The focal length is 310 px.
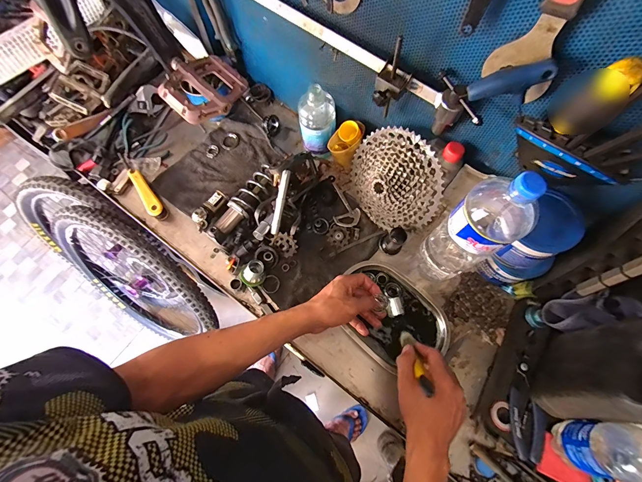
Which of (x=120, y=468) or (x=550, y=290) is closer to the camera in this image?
(x=120, y=468)

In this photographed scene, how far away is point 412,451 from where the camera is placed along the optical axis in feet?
1.29

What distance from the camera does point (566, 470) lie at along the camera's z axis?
0.46 m

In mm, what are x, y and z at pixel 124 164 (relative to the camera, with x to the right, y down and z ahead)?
(-443, -173, 701)

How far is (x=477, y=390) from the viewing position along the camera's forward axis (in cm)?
54.9

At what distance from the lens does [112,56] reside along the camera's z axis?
713 millimetres

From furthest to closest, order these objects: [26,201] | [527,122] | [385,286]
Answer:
1. [26,201]
2. [385,286]
3. [527,122]

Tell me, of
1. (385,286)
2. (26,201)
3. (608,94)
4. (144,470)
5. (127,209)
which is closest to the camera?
(144,470)

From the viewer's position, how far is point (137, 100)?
0.72 m

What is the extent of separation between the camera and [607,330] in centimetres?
43.9

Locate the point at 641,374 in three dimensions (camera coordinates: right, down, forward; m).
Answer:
(0.370, 0.154, 0.360)

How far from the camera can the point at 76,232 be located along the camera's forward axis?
1.08 m

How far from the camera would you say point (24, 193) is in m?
1.01

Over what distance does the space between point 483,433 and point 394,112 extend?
0.58 metres

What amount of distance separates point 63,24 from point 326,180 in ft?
1.51

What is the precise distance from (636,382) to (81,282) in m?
1.87

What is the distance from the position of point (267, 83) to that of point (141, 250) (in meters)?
0.58

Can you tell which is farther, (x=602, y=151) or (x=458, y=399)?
(x=458, y=399)

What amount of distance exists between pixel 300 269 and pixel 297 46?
0.42 meters

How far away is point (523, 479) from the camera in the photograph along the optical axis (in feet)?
1.60

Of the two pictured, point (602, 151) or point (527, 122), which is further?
point (527, 122)

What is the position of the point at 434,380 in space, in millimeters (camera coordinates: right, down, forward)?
(156, 191, 427)

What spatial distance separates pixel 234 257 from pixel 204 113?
0.27 meters
